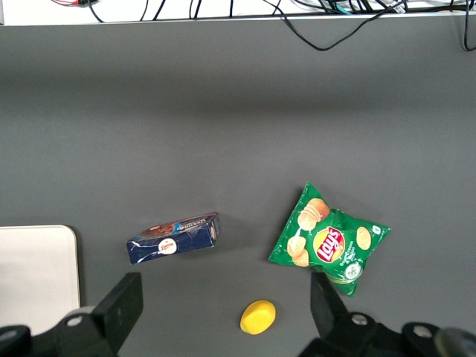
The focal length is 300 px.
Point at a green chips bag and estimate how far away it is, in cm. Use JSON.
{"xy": [321, 237], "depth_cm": 57.6}
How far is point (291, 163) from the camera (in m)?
0.623
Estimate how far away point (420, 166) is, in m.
0.628
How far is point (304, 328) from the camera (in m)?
0.648
